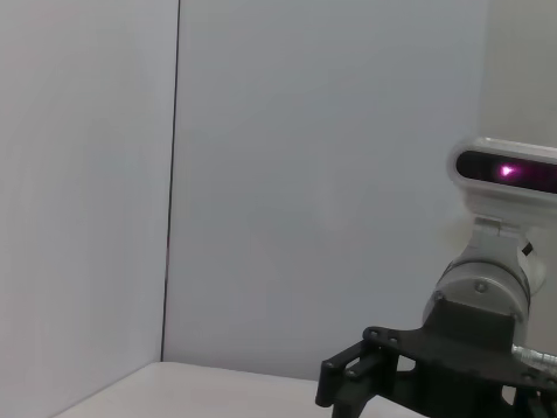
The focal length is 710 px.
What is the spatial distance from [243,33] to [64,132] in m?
0.30

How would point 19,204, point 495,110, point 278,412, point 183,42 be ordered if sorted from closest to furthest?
point 19,204
point 278,412
point 183,42
point 495,110

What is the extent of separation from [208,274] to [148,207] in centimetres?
12.3

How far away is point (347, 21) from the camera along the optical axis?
0.86 meters

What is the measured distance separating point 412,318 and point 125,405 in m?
0.35

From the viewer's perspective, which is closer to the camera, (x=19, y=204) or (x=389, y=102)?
(x=19, y=204)

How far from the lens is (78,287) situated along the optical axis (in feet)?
2.39

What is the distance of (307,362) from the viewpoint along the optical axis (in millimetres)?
905

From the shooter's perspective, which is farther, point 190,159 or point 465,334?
point 190,159

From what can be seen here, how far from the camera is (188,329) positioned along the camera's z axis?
932 mm

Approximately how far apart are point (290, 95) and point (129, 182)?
227 mm

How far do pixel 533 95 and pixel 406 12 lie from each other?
898mm

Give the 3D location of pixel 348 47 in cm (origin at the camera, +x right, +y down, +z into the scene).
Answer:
(8.5, -19.8, 86.6)

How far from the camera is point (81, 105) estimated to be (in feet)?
2.29

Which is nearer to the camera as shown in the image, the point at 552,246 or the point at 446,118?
the point at 446,118

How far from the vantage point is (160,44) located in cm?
85.4

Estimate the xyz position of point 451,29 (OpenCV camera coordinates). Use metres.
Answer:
(0.207, -0.215, 0.848)

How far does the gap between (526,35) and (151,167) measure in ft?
3.61

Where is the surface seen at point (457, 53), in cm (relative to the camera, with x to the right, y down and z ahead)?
(21.4, -18.7, 84.9)

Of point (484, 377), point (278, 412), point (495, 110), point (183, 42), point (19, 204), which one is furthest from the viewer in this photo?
point (495, 110)

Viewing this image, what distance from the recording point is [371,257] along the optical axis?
2.879 ft

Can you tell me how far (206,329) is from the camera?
92.7cm

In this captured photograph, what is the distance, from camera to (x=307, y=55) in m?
0.88
